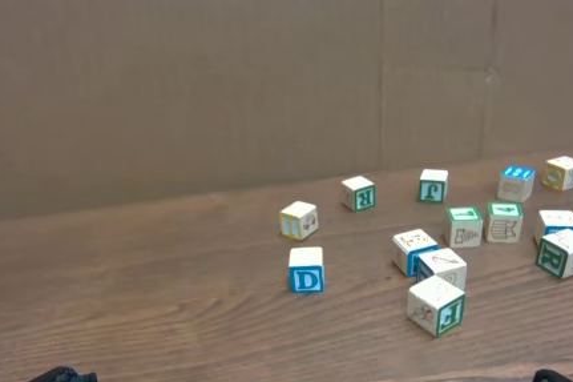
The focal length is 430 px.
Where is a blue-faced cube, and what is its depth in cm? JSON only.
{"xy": [306, 257], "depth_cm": 38.7}
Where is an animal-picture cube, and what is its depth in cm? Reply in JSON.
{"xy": [565, 250], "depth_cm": 36.0}
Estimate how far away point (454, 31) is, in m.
0.54
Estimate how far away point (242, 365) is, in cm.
32.6
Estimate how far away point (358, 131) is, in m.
0.60
